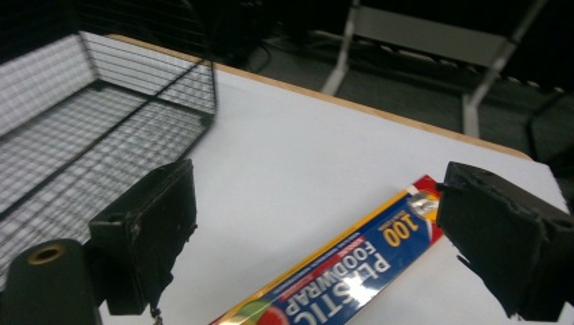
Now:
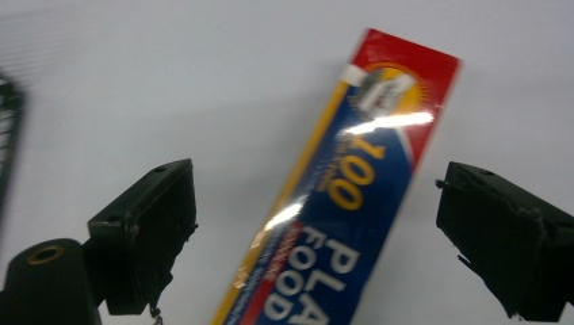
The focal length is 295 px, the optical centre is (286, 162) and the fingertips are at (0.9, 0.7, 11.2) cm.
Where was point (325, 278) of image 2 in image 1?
[369, 269]
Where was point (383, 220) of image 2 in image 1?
[408, 258]
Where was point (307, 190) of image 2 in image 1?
[373, 227]
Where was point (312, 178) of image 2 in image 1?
[376, 223]
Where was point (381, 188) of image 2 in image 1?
[411, 243]
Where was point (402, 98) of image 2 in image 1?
[433, 210]
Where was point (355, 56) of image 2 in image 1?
[415, 183]
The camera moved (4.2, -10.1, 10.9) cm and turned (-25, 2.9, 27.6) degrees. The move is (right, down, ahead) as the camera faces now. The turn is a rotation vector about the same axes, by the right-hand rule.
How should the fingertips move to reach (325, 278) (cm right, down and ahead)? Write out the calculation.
Same point in image 1: (369, 269)
Lens distortion: small
Corrected for the turn = (369, 269) rotated by (25, -2.9, -27.6) degrees = (359, 96)
Disparity in y = 96 − 278 = -182 px
Pixels from centre = 96 − 162 = -66 px
Depth = (focal length × move down − pixels from centre × move ahead) ÷ disparity = (295 × (-10.1) − (-66) × 10.9) ÷ (-182) = (-2979.5 − (-719.4)) ÷ (-182) = -2260.1 ÷ (-182) = 12.4 cm
Right of the camera = (x − centre x) × depth ÷ focal length = (325 − 286) × 12.4 ÷ 295 = 1.6 cm
Down from the camera = (y − centre y) × depth ÷ focal length = (278 − 162) × 12.4 ÷ 295 = 4.9 cm
Offset = (right, down, depth) − fingertips = (1.6, 4.9, 12.4) − (0.9, 0.7, 11.2) = (0.7, 4.2, 1.2) cm
Would the fingertips close on that exact spot? no
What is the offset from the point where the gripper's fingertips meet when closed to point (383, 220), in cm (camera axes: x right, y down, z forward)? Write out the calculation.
Same point in image 1: (408, 258)
Lens distortion: small
Corrected for the turn = (408, 258) rotated by (25, -2.9, -27.6) degrees = (390, 68)
Disparity in y = 68 − 220 = -152 px
Pixels from centre = 68 − 162 = -94 px
Depth = (focal length × move down − pixels from centre × move ahead) ÷ disparity = (295 × (-10.1) − (-94) × 10.9) ÷ (-152) = (-2979.5 − (-1024.6)) ÷ (-152) = -1954.9 ÷ (-152) = 12.9 cm
Right of the camera = (x − centre x) × depth ÷ focal length = (383 − 286) × 12.9 ÷ 295 = 4.2 cm
Down from the camera = (y − centre y) × depth ÷ focal length = (220 − 162) × 12.9 ÷ 295 = 2.5 cm
Offset = (right, down, depth) − fingertips = (4.2, 2.5, 12.9) − (0.9, 0.7, 11.2) = (3.3, 1.8, 1.7) cm
Would the fingertips close on that exact spot? no
